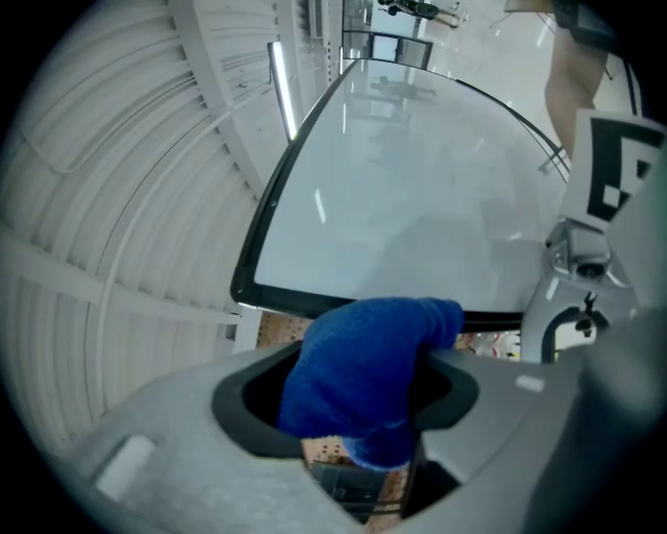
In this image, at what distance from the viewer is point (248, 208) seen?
1.576 m

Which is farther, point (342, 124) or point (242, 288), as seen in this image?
point (342, 124)

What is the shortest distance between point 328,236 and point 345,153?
0.373ft

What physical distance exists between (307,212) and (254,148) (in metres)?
1.968

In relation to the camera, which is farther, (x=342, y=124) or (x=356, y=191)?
(x=342, y=124)

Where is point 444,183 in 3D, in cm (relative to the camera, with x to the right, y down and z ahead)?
(11.7, -9.5, 14.6)

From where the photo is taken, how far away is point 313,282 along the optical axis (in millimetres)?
119

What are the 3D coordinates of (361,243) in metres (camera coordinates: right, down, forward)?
(0.016, -0.019, 0.127)

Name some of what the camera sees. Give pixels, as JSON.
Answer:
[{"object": "cloth", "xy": [364, 361]}]

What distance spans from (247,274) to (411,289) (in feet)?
0.442

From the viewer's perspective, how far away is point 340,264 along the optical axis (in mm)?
122

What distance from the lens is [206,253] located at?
1132 mm

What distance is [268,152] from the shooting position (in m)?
1.595

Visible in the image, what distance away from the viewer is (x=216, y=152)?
0.954 metres

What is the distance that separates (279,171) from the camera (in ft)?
0.512

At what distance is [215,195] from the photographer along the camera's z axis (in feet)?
3.586

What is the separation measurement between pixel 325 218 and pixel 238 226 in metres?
1.767

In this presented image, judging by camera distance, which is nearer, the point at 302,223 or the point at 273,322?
the point at 302,223
